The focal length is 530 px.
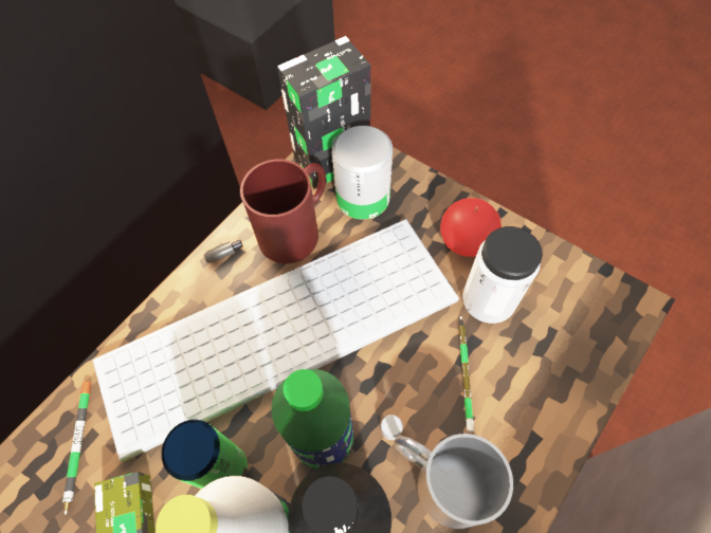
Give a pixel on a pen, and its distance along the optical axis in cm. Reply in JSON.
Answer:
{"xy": [466, 377], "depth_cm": 62.0}

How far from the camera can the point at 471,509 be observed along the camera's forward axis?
0.559 metres

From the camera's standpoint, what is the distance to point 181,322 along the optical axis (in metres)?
0.651

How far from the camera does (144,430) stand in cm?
58.7

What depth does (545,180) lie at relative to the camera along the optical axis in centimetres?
162.9

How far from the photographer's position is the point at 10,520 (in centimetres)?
56.0

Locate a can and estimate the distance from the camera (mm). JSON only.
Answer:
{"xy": [201, 454], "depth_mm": 462}

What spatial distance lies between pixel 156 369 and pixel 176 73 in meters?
0.602

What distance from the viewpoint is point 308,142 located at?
67.1cm

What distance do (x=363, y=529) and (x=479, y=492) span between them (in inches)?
10.17

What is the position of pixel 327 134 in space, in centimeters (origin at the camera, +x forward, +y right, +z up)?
(68.0, -3.6, 16.8)

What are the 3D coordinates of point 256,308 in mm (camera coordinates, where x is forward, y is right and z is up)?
(655, -123, -52)

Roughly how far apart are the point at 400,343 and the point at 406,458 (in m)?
0.138

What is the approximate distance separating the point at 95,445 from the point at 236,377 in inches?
7.01

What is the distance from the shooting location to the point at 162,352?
2.066ft

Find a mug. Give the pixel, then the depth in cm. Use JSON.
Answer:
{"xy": [281, 196], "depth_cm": 70.5}

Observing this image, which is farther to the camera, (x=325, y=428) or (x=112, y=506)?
(x=112, y=506)

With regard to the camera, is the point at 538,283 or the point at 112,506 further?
the point at 538,283

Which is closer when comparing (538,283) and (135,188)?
(538,283)

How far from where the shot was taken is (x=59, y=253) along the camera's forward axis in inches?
37.98

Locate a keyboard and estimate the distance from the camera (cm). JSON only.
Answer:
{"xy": [268, 336], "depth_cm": 63.7}
